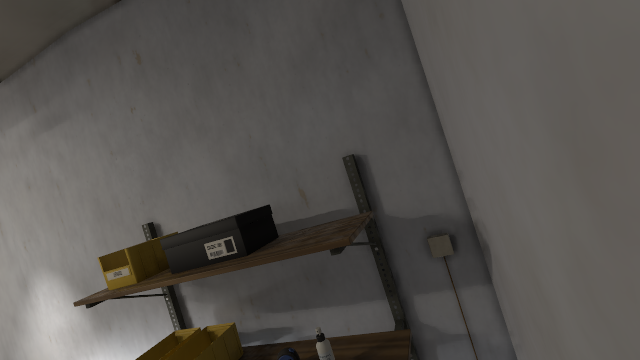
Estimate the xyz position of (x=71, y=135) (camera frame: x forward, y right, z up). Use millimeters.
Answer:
(1434, -1226, 219)

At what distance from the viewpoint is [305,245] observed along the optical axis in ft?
2.373

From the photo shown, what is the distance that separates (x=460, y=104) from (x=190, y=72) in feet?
3.770

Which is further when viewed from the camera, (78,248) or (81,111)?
(78,248)

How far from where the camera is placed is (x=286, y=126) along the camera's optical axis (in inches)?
45.53

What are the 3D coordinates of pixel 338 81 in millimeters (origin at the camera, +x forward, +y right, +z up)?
(1067, 68, 362)

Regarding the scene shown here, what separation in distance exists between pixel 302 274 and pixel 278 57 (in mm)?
870

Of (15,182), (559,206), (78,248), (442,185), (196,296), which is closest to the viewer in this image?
(559,206)

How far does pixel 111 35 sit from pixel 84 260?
3.655 feet

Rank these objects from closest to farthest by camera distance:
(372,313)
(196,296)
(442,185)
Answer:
1. (442,185)
2. (372,313)
3. (196,296)

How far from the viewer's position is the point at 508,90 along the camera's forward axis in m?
0.223

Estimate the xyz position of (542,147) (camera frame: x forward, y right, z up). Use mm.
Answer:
(193, 148, 22)

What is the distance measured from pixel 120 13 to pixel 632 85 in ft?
5.633

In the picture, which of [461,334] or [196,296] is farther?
[196,296]

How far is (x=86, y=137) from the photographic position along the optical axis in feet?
4.596

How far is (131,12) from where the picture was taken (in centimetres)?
128.7

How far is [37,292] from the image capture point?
162.7 cm

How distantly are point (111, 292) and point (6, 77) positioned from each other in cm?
145.8

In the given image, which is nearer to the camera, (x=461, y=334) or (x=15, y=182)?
(x=461, y=334)

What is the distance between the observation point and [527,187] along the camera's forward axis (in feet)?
0.833

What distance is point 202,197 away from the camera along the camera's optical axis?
4.151 feet

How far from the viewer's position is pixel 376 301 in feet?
3.616

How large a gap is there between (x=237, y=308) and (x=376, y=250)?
0.673 metres
